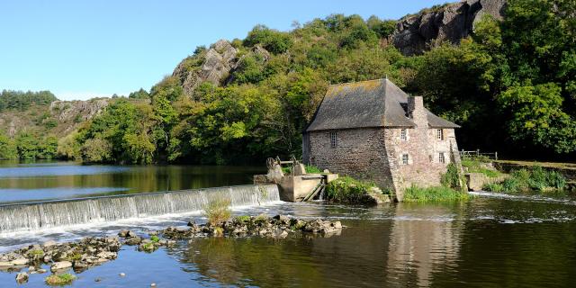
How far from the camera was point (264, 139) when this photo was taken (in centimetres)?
7556

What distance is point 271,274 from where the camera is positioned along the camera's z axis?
17781mm

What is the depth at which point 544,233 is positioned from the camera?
79.8ft

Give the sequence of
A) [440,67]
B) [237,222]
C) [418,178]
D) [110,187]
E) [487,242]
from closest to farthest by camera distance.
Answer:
[487,242] → [237,222] → [418,178] → [110,187] → [440,67]

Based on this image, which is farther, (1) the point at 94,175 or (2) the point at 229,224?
(1) the point at 94,175

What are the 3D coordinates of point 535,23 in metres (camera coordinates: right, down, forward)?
(23.17, -11.23, 49.03)

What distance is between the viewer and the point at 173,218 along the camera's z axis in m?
29.7

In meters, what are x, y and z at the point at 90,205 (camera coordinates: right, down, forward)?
(-10.49, 3.27, 27.88)

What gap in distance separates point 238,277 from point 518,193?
95.8ft

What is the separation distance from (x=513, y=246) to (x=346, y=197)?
15395 millimetres

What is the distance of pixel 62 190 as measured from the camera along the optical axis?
43.9m

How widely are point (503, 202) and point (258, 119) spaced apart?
1763 inches

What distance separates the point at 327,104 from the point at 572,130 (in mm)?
22319

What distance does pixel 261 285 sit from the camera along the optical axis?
16438 millimetres

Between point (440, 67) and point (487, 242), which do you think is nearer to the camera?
point (487, 242)

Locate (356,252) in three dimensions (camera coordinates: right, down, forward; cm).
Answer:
(274, 432, 2089)

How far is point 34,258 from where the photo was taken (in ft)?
64.5

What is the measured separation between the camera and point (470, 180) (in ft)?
135

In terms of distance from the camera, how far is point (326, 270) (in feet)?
59.9

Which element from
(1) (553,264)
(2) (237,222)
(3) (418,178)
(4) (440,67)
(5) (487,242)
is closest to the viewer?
(1) (553,264)

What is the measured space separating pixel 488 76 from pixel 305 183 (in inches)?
908

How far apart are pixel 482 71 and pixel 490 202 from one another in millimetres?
20412

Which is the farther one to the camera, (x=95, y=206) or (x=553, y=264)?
(x=95, y=206)
